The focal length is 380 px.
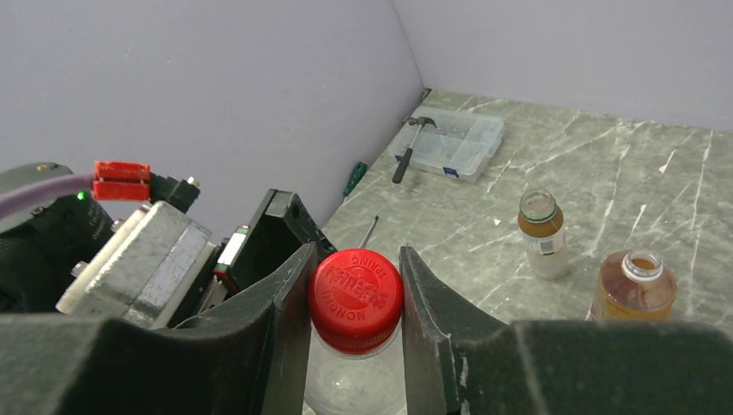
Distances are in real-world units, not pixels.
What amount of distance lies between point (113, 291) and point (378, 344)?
93mm

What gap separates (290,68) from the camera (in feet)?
2.202

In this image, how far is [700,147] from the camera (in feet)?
1.814

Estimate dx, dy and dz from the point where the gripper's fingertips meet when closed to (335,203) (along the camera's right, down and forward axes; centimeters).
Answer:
(-7.9, -2.4, 70.3)

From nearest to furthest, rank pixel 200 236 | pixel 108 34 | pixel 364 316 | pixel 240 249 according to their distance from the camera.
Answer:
1. pixel 364 316
2. pixel 200 236
3. pixel 240 249
4. pixel 108 34

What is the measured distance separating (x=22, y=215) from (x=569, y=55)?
71.3cm

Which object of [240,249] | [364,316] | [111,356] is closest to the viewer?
[111,356]

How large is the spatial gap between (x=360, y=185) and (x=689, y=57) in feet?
1.914

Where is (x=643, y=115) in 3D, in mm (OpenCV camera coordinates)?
(449, -150, 617)

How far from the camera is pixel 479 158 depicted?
0.683 m

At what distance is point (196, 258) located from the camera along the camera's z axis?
156 millimetres

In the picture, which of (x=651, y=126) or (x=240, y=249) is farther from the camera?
(x=651, y=126)

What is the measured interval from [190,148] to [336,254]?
1.835ft

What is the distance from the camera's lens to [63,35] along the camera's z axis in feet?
1.484

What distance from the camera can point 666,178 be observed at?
0.550 meters

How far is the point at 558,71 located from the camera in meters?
0.658

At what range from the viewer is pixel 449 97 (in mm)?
864

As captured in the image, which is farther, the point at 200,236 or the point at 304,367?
the point at 200,236

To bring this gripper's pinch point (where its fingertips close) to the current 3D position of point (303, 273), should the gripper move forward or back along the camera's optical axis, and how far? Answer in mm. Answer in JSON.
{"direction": "back", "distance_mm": 34}

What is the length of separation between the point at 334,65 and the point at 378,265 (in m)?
0.686

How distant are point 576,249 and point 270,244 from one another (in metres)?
0.491

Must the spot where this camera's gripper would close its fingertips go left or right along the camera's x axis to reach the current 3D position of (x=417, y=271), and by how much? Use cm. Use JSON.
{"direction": "right", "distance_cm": 1.9}

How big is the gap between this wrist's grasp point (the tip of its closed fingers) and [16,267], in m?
0.157

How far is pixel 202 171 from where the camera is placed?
2.032 feet

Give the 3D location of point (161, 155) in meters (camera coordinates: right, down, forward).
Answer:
(-0.323, -0.077, 0.568)

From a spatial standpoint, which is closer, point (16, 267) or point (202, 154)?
point (16, 267)

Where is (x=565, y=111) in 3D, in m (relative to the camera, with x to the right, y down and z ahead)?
(0.361, -0.178, 0.700)
